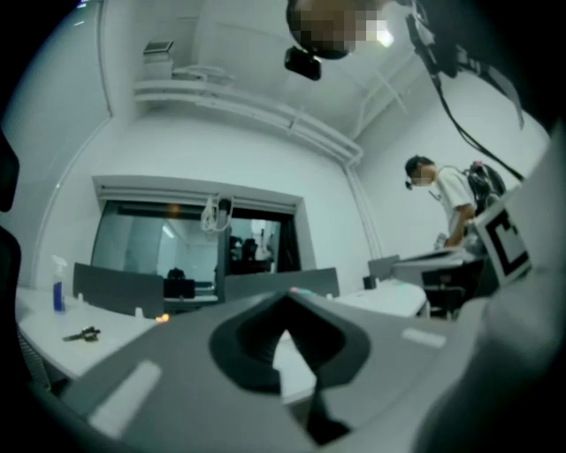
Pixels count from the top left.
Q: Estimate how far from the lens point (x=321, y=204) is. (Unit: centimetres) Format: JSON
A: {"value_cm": 149.4}
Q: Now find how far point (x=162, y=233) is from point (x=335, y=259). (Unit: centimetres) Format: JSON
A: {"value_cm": 189.5}
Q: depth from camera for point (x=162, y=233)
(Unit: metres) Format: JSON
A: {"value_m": 1.171}
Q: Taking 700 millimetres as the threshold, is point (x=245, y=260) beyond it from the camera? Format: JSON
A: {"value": true}
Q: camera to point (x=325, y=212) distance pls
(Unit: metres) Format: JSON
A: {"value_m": 1.474}
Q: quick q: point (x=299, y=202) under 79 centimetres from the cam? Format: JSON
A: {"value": false}
